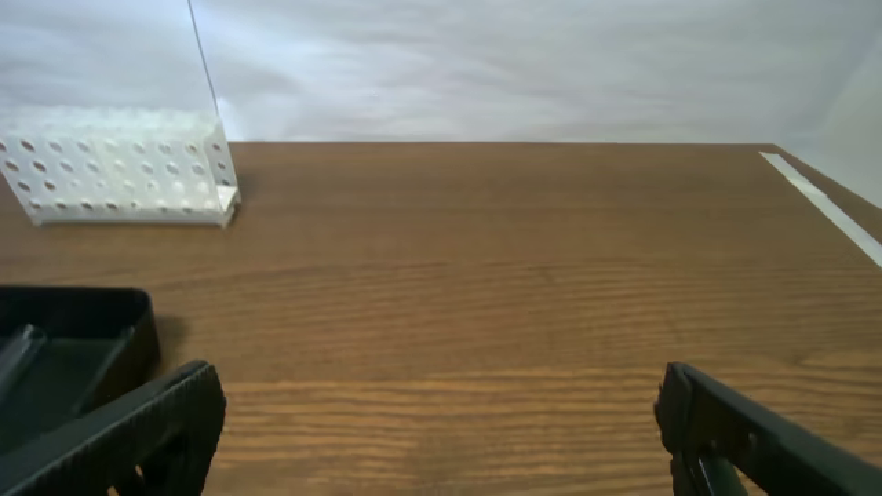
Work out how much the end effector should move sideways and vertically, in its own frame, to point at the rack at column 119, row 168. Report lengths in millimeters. left 290 millimeters and down 50 millimeters
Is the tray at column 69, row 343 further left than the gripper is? yes
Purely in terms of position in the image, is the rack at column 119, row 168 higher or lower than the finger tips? higher
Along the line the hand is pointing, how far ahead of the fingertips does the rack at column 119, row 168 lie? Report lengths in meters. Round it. around 0.31 meters
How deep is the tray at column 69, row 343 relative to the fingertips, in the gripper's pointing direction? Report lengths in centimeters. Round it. around 16 centimeters
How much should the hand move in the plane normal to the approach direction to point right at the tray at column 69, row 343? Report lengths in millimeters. left 258 millimeters and down 128 millimeters
